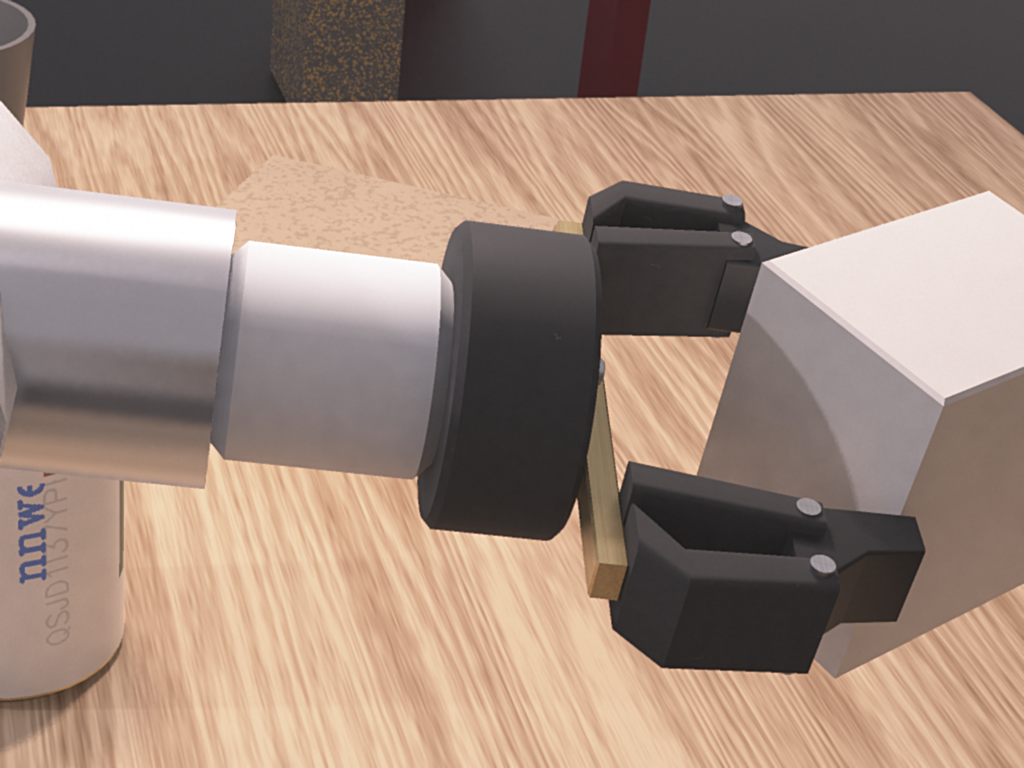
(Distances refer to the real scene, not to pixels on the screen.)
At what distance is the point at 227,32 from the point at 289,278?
2.68m

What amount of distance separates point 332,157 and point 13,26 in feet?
0.63

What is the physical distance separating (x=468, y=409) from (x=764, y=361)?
2.44 inches

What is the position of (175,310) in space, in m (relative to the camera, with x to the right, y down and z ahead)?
(-0.060, -0.013, 0.350)

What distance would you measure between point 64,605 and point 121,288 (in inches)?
11.18

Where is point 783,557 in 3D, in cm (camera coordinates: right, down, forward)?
(4.7, 3.0, 34.0)

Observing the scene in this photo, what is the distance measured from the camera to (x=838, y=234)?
3.269 ft

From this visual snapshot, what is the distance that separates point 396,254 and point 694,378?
0.14 meters

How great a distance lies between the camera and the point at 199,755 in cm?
61.2

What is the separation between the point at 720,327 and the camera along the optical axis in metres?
0.43

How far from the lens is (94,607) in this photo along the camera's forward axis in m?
0.62

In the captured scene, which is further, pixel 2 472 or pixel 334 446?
pixel 2 472

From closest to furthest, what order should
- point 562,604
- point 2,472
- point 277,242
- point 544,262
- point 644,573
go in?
point 644,573 < point 544,262 < point 2,472 < point 562,604 < point 277,242

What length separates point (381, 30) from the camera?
2.62 m

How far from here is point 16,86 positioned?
857 millimetres

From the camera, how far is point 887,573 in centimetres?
35.3

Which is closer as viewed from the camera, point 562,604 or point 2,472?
point 2,472

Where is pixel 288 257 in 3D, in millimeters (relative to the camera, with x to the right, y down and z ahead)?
(-42, -24, 368)

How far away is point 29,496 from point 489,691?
0.555ft

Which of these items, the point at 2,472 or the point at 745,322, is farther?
the point at 2,472

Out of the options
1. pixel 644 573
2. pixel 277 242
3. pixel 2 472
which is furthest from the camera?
pixel 277 242

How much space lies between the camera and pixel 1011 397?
35.9 cm

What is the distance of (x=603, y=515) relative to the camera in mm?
351
